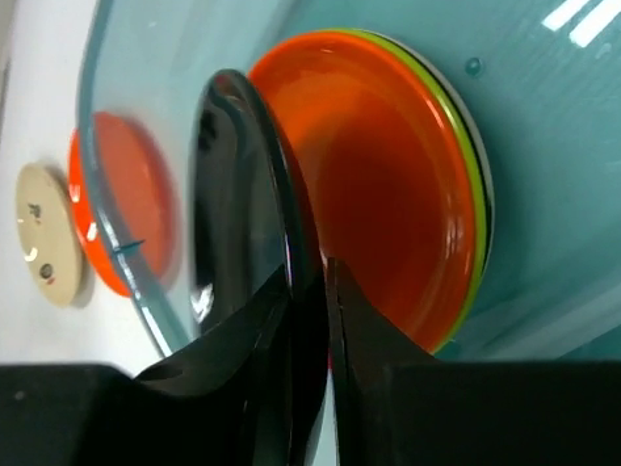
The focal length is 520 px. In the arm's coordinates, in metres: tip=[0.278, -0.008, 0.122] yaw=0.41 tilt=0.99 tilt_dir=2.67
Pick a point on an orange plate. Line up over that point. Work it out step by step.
Orange plate: at (377, 151)
Going straight down, the gripper lands at: (426, 237)
Gap right in the picture ≈ -0.024 m
Gap up in the picture ≈ 0.030 m
Picture right, in the arm's axes = (cos(yaw), sin(yaw)) = (cos(0.41), sin(0.41)) = (0.917, 0.399)
Picture up, in the arm's axes = (-sin(yaw), cos(yaw)) = (-0.399, 0.917)
Move = gap right * picture right + gap up * picture up = -0.024 * (0.917, 0.399) + 0.030 * (-0.399, 0.917) = (-0.034, 0.018) m
New position = tip + move = (0.278, -0.008) + (-0.034, 0.018) = (0.244, 0.010) m
Length of the move = sqrt((-0.034)^2 + 0.018^2) = 0.038 m
Lined up already (within 0.02 m)? 0.038 >= 0.02, so no
